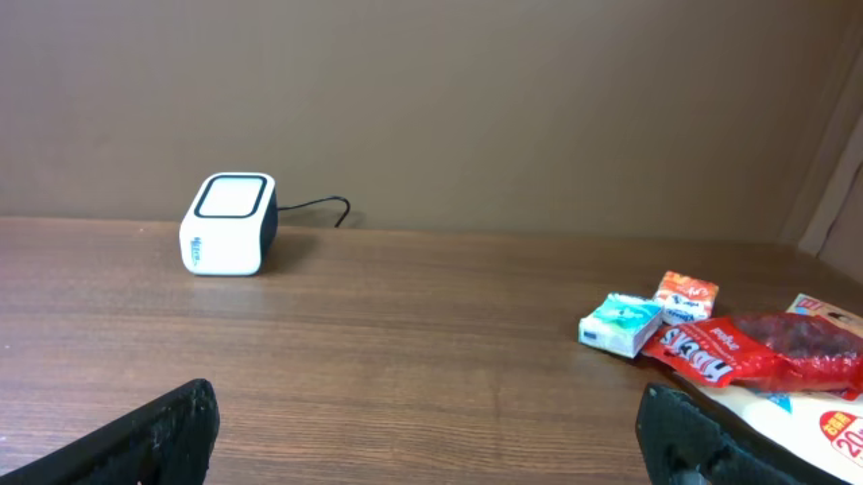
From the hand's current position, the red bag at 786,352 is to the right.
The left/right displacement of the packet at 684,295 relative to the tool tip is twenty-seven centimetres to the right.
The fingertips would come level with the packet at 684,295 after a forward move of thirty-two centimetres.
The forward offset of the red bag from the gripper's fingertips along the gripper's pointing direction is nineteen centimetres.
